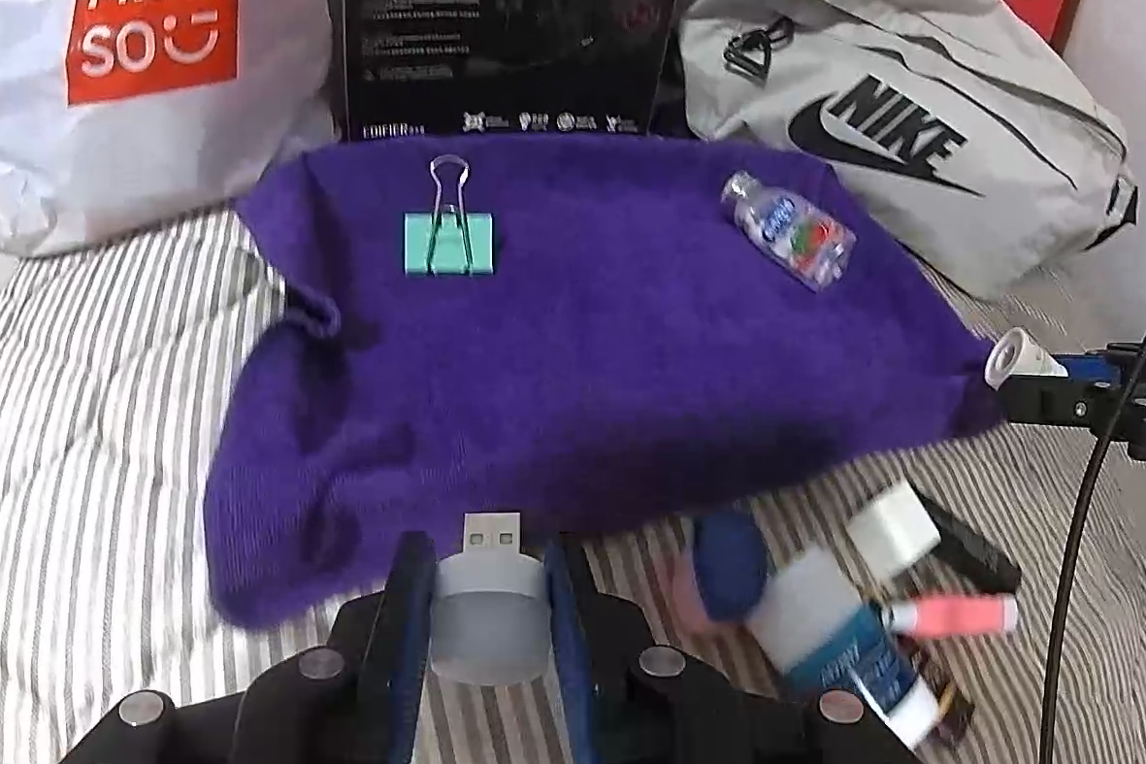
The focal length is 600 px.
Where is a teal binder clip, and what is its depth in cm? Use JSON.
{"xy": [449, 238], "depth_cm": 27.0}
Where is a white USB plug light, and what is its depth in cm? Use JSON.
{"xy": [488, 608], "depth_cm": 10.2}
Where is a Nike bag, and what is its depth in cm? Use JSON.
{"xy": [905, 112], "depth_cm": 28.2}
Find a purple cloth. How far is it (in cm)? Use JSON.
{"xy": [575, 364], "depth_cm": 24.4}
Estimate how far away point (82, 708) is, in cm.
14.2
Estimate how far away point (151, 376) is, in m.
0.232
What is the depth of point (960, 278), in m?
0.322
